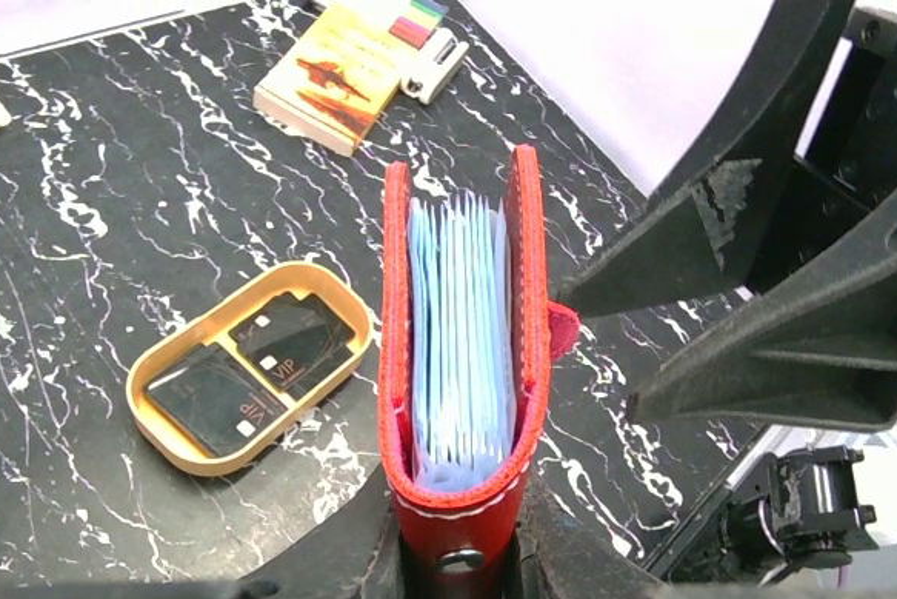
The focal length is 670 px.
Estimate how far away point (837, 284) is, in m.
0.163
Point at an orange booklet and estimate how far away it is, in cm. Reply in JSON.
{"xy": [328, 88], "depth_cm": 67.0}
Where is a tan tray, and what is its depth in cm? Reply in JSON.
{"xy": [300, 277], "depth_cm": 56.6}
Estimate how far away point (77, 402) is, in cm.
48.0
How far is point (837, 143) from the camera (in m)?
0.201
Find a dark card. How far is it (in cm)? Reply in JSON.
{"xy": [210, 396], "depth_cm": 49.5}
